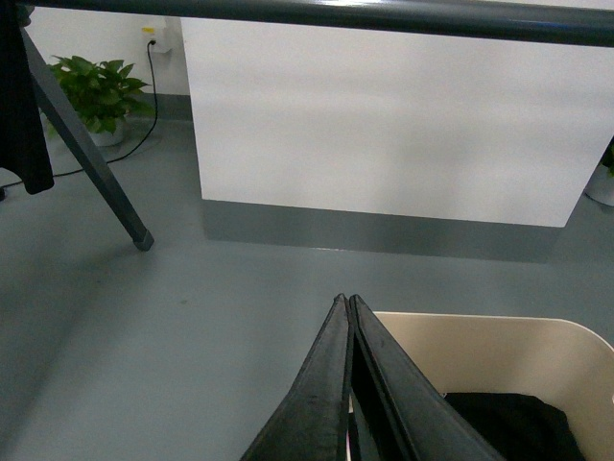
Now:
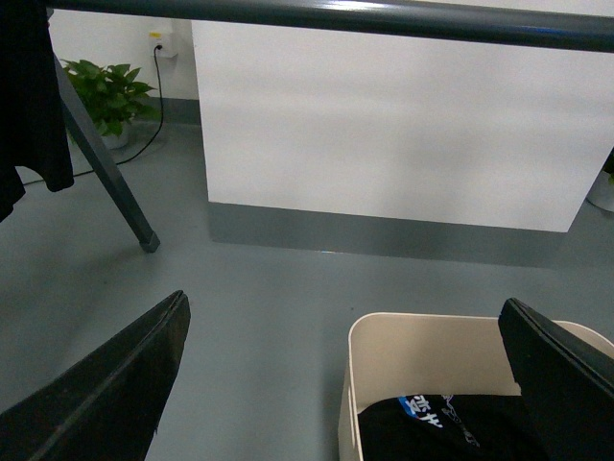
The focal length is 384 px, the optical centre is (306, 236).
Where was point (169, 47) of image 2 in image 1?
[163, 42]
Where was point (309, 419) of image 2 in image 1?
hidden
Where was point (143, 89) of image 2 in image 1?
[137, 85]
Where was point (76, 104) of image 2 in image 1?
[64, 102]
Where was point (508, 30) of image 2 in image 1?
[501, 23]
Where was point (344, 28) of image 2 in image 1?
[332, 23]
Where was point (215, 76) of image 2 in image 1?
[206, 72]
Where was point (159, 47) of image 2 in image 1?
[153, 42]
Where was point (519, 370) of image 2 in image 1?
on the gripper
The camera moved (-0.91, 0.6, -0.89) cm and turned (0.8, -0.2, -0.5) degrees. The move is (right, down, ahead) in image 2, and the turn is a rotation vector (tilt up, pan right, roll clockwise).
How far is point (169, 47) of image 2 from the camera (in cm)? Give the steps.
Match in image 1: (163, 42)
Lens distortion: small
Without the rotation = (163, 42) rotated by (-0.8, 0.2, 0.5) degrees = (167, 48)
Shift in x = 167 − 169 = -2 px, too small to triangulate
Depth ≈ 143.5 cm
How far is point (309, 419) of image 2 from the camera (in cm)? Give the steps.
Match in image 1: hidden, so can't triangulate
Depth ≈ 65.2 cm
